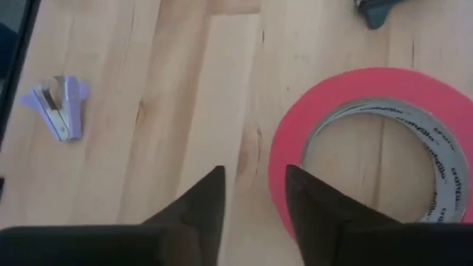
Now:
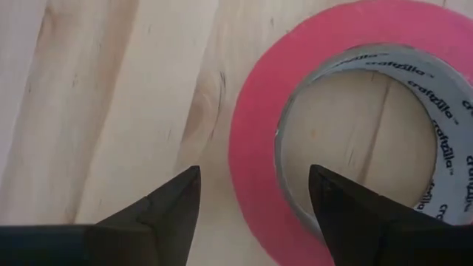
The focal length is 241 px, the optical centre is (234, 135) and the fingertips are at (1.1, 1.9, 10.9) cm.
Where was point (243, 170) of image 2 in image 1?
[281, 192]
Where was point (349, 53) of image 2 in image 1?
[343, 107]
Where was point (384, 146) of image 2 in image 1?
[389, 167]
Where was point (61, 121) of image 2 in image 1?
[152, 175]
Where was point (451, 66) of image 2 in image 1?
[417, 107]
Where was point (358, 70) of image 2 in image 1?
[357, 114]
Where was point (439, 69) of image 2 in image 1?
[410, 109]
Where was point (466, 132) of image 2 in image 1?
[445, 150]
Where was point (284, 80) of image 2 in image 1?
[300, 130]
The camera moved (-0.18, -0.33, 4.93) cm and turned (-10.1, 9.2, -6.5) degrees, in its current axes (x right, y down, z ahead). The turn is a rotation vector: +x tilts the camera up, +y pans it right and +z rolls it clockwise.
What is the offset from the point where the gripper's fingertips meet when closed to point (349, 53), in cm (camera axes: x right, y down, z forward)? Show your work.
Same point in image 1: (343, 107)
Lens distortion: small
Corrected for the turn = (343, 107) rotated by (10.1, -9.2, 6.5) degrees = (306, 76)
Disparity in x = 306 - 349 = -43 px
Pixels from centre = 306 - 234 = 72 px
Depth = (focal length · move right - pixels from centre · move ahead) / disparity = (241 · (-0.18) - 72 · 4.93) / (-43) = (-43.38 - 354.96) / (-43) = -398.34 / (-43) = 9.3 cm
Right of the camera = (x - centre x) · depth / focal length = (349 - 234) · 9.3 / 241 = 4.4 cm
Down from the camera = (y - centre y) · depth / focal length = (53 - 135) · 9.3 / 241 = -3.2 cm
Offset = (right, down, depth) - fingertips = (4.4, -3.2, 9.3) - (1.1, 1.9, 10.9) = (3.3, -5.1, -1.6) cm
Would the fingertips close on that exact spot? no
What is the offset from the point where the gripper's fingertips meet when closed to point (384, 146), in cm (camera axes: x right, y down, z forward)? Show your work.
Same point in image 1: (389, 167)
Lens distortion: small
Corrected for the turn = (389, 167) rotated by (10.1, -9.2, 6.5) degrees = (336, 137)
Disparity in x = 336 - 384 = -48 px
Pixels from centre = 336 - 234 = 102 px
Depth = (focal length · move right - pixels from centre · move ahead) / disparity = (241 · (-0.18) - 102 · 4.93) / (-48) = (-43.38 - 502.86) / (-48) = -546.24 / (-48) = 11.4 cm
Right of the camera = (x - centre x) · depth / focal length = (384 - 234) · 11.4 / 241 = 7.1 cm
Down from the camera = (y - centre y) · depth / focal length = (146 - 135) · 11.4 / 241 = 0.5 cm
Offset = (right, down, depth) - fingertips = (7.1, 0.5, 11.4) - (1.1, 1.9, 10.9) = (6.0, -1.4, 0.5) cm
Would the fingertips close on that exact spot? no
